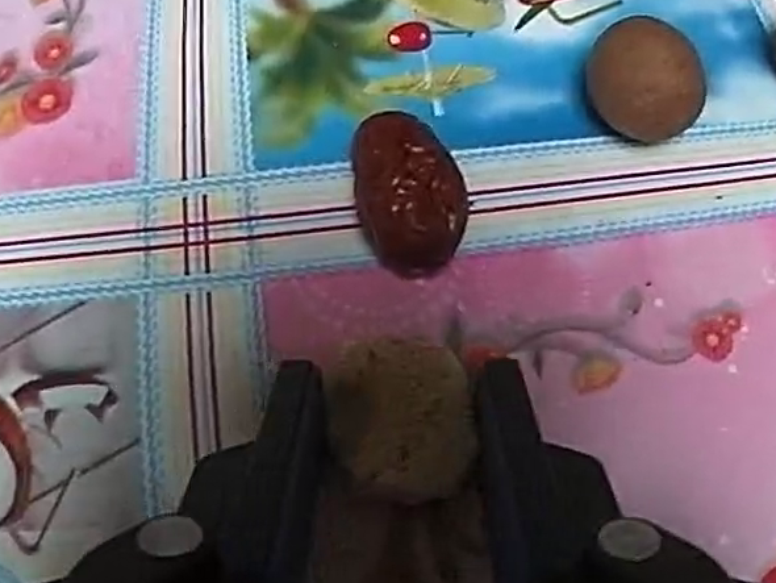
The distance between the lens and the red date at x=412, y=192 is 13cm.
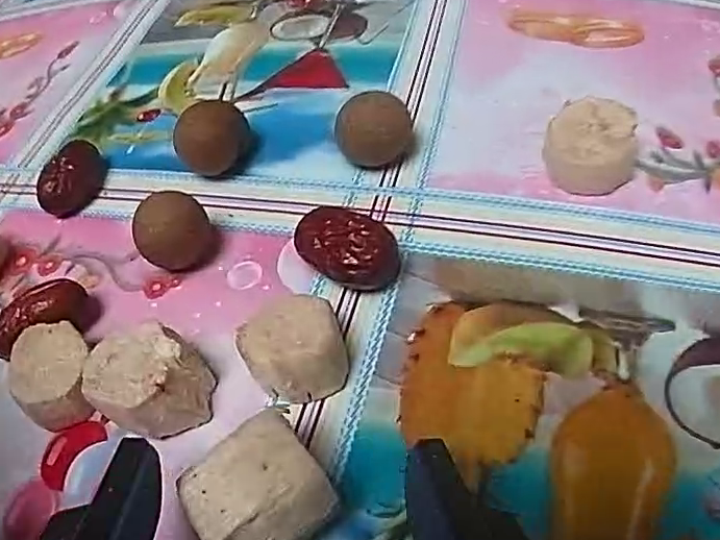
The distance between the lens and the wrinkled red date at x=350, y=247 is 15cm.
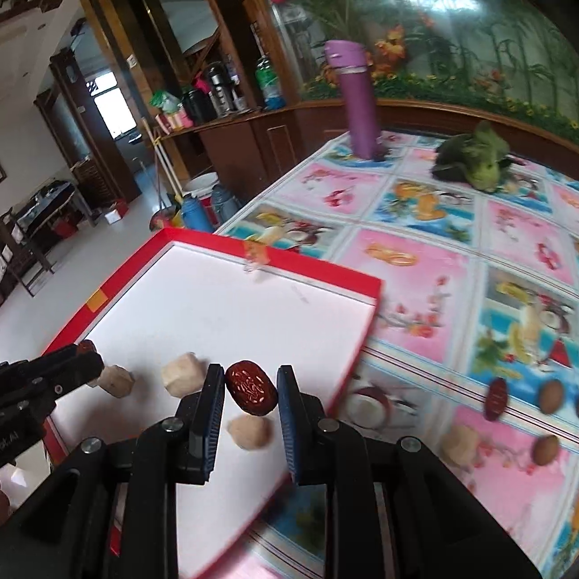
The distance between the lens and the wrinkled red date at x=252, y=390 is 11cm.
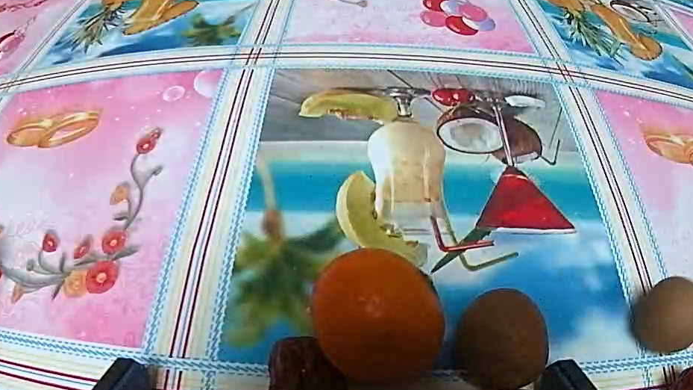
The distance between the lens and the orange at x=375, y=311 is 9cm.
